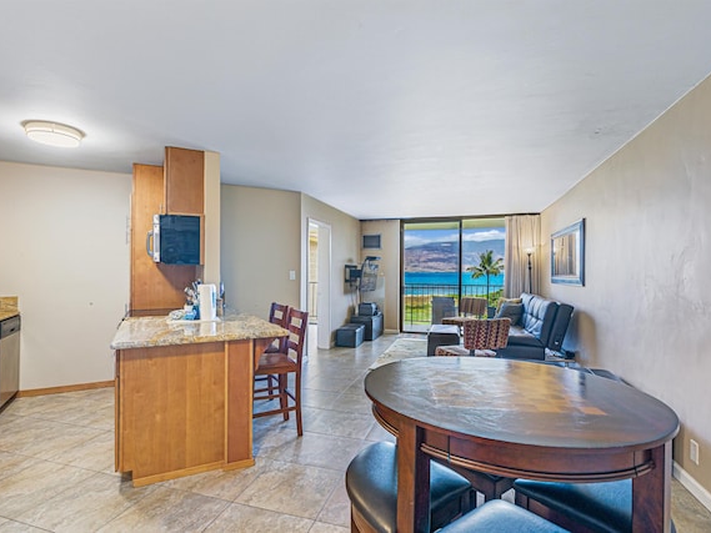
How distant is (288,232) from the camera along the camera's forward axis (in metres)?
5.05

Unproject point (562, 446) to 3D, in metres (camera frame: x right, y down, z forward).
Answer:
(0.53, 0.46, 1.01)

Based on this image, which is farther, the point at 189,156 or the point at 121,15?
the point at 189,156

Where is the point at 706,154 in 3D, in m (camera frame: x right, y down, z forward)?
(1.93, -0.62, 2.18)

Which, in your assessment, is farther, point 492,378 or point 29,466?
point 29,466

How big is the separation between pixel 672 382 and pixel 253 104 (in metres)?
3.15

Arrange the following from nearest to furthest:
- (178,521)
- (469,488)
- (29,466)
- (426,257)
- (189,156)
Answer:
1. (469,488)
2. (178,521)
3. (29,466)
4. (189,156)
5. (426,257)

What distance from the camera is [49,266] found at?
12.7 ft

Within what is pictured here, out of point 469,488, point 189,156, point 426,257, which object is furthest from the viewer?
point 426,257

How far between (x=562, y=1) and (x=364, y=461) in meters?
1.93

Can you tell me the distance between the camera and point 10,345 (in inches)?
139

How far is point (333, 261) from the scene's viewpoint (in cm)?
644

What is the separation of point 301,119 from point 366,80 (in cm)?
70

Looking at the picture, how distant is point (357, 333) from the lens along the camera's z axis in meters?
6.50

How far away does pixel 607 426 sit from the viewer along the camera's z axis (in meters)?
1.14

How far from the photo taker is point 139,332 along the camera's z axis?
2445 millimetres

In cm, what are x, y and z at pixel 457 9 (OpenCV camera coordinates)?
(41, -103, 155)

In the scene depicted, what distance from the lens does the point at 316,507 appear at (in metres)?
2.10

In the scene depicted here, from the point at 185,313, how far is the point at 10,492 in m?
1.41

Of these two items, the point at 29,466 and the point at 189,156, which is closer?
the point at 29,466

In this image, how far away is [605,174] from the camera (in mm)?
3700

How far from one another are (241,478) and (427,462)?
1672mm

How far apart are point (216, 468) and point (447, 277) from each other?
19.7 ft
